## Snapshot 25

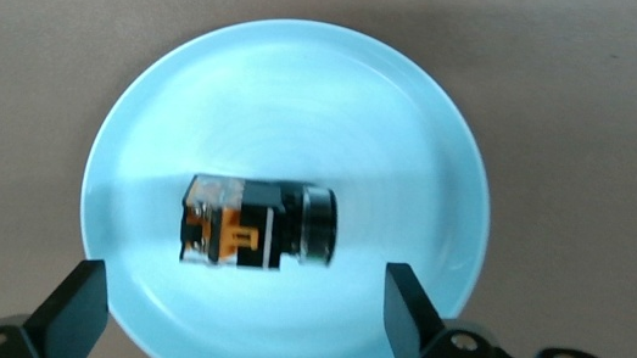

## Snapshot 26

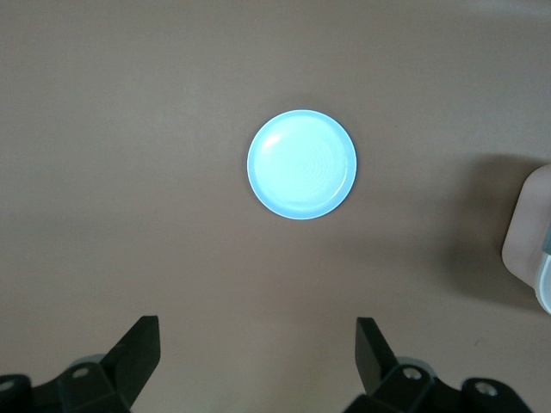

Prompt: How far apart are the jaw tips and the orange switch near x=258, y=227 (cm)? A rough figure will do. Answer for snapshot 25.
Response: 4 centimeters

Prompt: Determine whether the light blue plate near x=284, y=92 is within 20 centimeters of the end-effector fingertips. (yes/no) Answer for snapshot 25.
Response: Yes

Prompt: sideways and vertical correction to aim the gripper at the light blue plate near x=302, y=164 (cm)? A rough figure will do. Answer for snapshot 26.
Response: Right 5 centimeters, then up 10 centimeters

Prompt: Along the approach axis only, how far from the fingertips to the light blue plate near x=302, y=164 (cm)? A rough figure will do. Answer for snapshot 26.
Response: 42 centimeters

